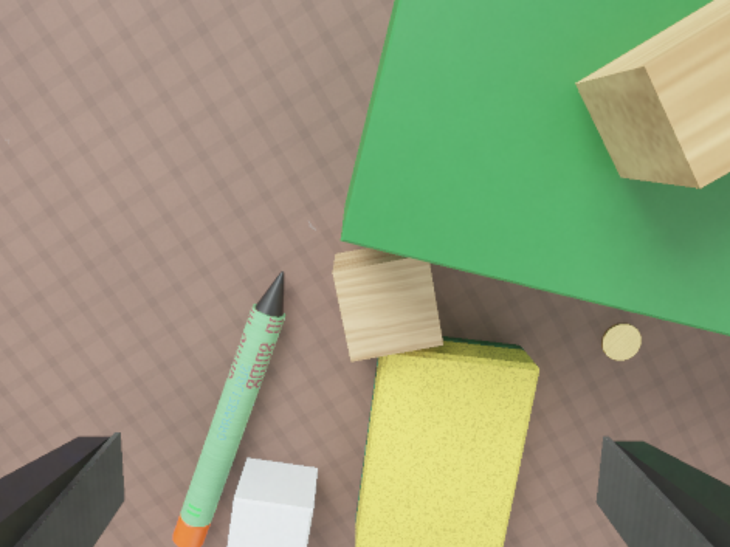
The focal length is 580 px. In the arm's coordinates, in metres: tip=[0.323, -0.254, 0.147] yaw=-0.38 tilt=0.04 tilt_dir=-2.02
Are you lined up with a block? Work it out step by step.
Block: pixel (385, 302)
Spot straight below the gripper: (357, 275)
Gap right in the picture ~ 0.011 m
Gap up in the picture ~ -0.011 m
Picture right, in the arm's axes = (cos(yaw), sin(yaw)) = (cos(-0.38), sin(-0.38)) = (0.929, -0.371)
Picture up, in the arm's axes = (-sin(yaw), cos(yaw)) = (0.371, 0.929)
Move = gap right * picture right + gap up * picture up = 0.011 * (0.929, -0.371) + (-0.011) * (0.371, 0.929) = (0.006, -0.014) m
Target = tip + move = (0.323, -0.254) + (0.006, -0.014) = (0.329, -0.268) m
Distance to move = sqrt(0.006**2 + (-0.014)**2) = 0.015 m
Lined up (within 0.02 m)? 0.015 < 0.02, so yes
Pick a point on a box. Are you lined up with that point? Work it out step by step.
Box: pixel (557, 200)
Spot straight below the gripper: (357, 275)
Gap right in the picture ~ 0.054 m
Gap up in the picture ~ 0.035 m
Picture right, in the arm's axes = (cos(yaw), sin(yaw)) = (cos(-0.38), sin(-0.38)) = (0.929, -0.371)
Picture up, in the arm's axes = (-sin(yaw), cos(yaw)) = (0.371, 0.929)
Move = gap right * picture right + gap up * picture up = 0.054 * (0.929, -0.371) + 0.035 * (0.371, 0.929) = (0.063, 0.012) m
Target = tip + move = (0.323, -0.254) + (0.063, 0.012) = (0.386, -0.242) m
Distance to move = sqrt(0.063**2 + 0.012**2) = 0.064 m
Lined up (within 0.02 m)? 0.064 >= 0.02, so no
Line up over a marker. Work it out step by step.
Marker: pixel (231, 416)
Spot straight below the gripper: (357, 275)
Gap right in the picture ~ -0.055 m
Gap up in the picture ~ -0.070 m
Picture right, in the arm's axes = (cos(yaw), sin(yaw)) = (cos(-0.38), sin(-0.38)) = (0.929, -0.371)
Picture up, in the arm's axes = (-sin(yaw), cos(yaw)) = (0.371, 0.929)
Move = gap right * picture right + gap up * picture up = -0.055 * (0.929, -0.371) + (-0.070) * (0.371, 0.929) = (-0.077, -0.045) m
Target = tip + move = (0.323, -0.254) + (-0.077, -0.045) = (0.246, -0.299) m
Distance to move = sqrt((-0.077)**2 + (-0.045)**2) = 0.089 m
Lined up before the move (within 0.02 m)? 0.089 >= 0.02, so no
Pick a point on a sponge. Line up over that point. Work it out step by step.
Sponge: pixel (444, 450)
Spot straight below the gripper: (357, 275)
Gap right in the picture ~ 0.039 m
Gap up in the picture ~ -0.080 m
Picture right, in the arm's axes = (cos(yaw), sin(yaw)) = (cos(-0.38), sin(-0.38)) = (0.929, -0.371)
Picture up, in the arm's axes = (-sin(yaw), cos(yaw)) = (0.371, 0.929)
Move = gap right * picture right + gap up * picture up = 0.039 * (0.929, -0.371) + (-0.080) * (0.371, 0.929) = (0.007, -0.089) m
Target = tip + move = (0.323, -0.254) + (0.007, -0.089) = (0.330, -0.343) m
Distance to move = sqrt(0.007**2 + (-0.089)**2) = 0.089 m
Lined up before the move (within 0.02 m)? 0.089 >= 0.02, so no
